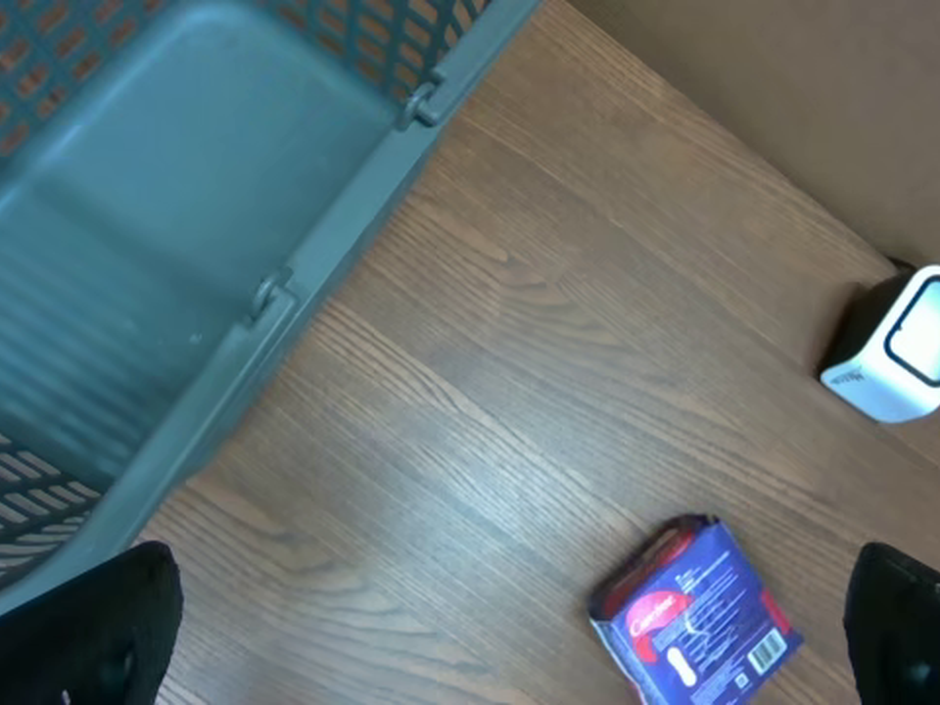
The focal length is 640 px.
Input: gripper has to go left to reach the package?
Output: no
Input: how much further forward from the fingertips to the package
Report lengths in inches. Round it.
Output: 10
